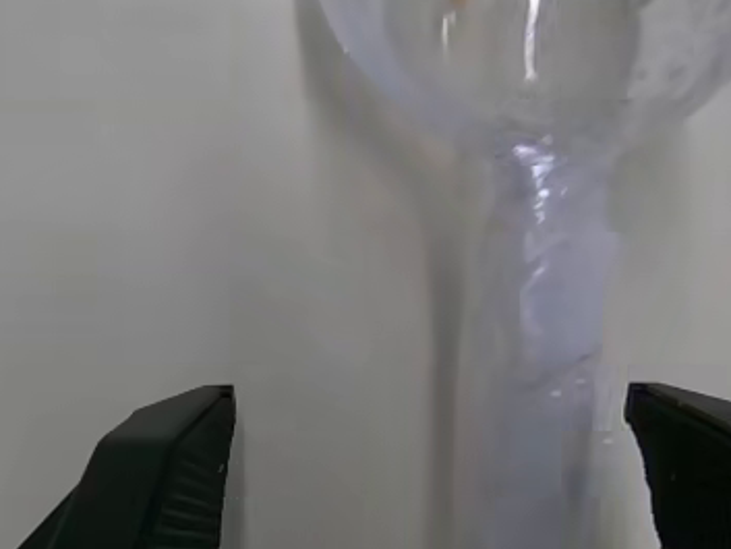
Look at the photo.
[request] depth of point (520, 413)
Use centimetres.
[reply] 10.9 centimetres
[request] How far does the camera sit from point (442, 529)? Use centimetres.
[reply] 11.1 centimetres
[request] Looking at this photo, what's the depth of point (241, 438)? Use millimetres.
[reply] 119 millimetres
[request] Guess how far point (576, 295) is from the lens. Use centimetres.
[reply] 11.3 centimetres
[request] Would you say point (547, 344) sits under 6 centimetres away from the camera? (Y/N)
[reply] N
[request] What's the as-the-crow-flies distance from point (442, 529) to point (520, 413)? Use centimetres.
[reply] 1.9 centimetres
